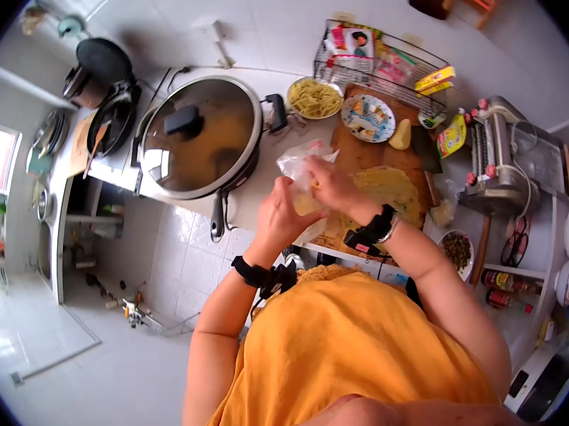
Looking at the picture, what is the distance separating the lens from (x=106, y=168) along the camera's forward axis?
32.53 inches

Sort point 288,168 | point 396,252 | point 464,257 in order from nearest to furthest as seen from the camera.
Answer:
point 396,252, point 288,168, point 464,257

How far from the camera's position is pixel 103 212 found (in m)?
1.357

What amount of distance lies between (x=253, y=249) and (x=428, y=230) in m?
0.596

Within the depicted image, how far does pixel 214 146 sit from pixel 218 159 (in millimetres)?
42

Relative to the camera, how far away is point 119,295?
1.228 m

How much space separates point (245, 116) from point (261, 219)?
1.091 ft

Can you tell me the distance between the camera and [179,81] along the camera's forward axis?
74.0 cm

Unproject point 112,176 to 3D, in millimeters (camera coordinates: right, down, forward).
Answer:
(-845, -187, 816)

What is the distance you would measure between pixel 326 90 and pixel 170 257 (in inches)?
57.84

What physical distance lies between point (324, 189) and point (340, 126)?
0.378m

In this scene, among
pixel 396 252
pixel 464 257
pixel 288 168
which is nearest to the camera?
pixel 396 252

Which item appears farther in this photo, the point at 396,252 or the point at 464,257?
the point at 464,257

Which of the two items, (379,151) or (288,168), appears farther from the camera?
(379,151)

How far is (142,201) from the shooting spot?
144.3 cm

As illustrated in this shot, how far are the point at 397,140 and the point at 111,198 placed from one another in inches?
74.49

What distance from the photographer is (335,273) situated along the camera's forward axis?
17.08 inches

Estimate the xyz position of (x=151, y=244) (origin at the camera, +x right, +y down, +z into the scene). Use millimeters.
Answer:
(-1044, 239, 1470)

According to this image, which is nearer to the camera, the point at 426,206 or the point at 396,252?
the point at 396,252

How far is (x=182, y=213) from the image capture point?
1502mm

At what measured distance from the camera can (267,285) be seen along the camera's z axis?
375 mm

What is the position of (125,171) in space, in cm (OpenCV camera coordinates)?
(-73.0, -19.6, 79.9)

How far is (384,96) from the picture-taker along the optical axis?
1.994 feet
